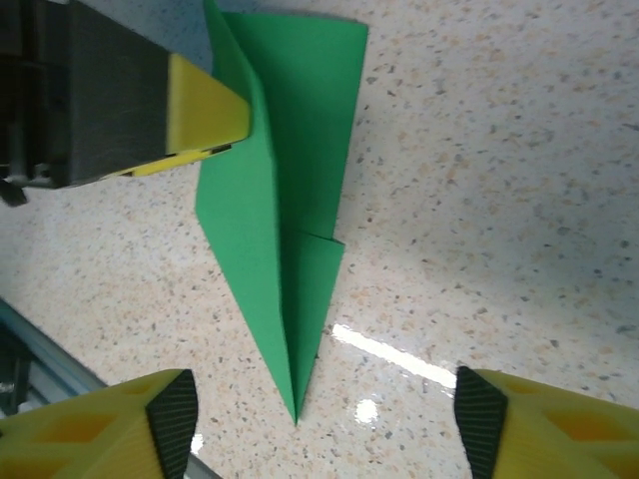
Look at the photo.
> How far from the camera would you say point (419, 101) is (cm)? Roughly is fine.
16 cm.
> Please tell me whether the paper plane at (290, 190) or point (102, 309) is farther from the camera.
Point (102, 309).
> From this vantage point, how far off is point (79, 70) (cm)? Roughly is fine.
13 cm.
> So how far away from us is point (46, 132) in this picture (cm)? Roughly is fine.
14 cm.
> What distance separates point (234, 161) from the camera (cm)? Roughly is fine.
19 cm.
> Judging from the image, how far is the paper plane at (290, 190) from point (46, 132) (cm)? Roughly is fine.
10 cm.
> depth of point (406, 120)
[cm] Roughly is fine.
16 cm.
